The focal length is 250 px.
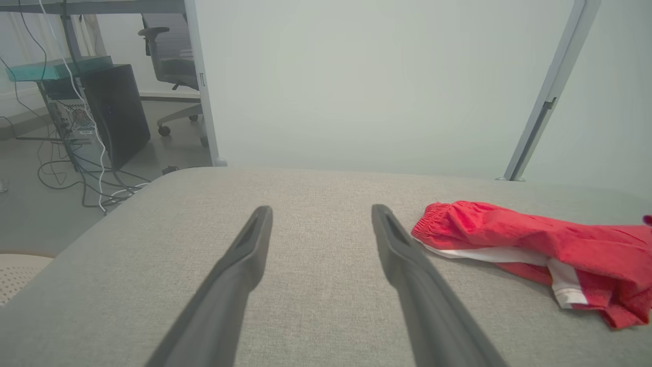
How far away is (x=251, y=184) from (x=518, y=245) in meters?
0.391

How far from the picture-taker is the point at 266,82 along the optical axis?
0.719m

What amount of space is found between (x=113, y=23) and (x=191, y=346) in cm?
334.2

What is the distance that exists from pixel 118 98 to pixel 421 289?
174.3cm

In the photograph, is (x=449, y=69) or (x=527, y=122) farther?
(x=527, y=122)

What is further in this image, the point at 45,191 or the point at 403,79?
the point at 45,191

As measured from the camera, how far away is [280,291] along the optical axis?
25.4cm

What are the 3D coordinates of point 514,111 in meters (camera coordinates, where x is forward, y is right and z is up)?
(0.726, 0.563, 0.255)

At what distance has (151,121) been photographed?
2062 mm

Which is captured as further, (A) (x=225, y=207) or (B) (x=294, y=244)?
(A) (x=225, y=207)

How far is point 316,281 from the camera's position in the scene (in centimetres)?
26.6

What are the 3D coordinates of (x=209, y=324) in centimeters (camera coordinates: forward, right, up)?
(5.8, -2.7, -3.0)

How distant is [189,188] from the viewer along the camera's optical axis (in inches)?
17.09

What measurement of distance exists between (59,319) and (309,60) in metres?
0.704

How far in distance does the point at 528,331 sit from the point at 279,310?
237mm

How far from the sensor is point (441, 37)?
2.091 feet

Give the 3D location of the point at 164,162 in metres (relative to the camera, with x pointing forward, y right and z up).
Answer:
(1.459, -0.946, 0.201)

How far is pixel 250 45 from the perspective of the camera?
669mm

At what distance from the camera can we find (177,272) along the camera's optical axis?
0.893ft

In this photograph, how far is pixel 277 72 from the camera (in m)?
0.703

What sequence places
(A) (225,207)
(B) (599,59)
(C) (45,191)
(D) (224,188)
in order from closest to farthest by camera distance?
1. (A) (225,207)
2. (D) (224,188)
3. (B) (599,59)
4. (C) (45,191)

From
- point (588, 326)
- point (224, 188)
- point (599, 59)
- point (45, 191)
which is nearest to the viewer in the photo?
point (588, 326)

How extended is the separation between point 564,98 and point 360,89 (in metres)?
0.599
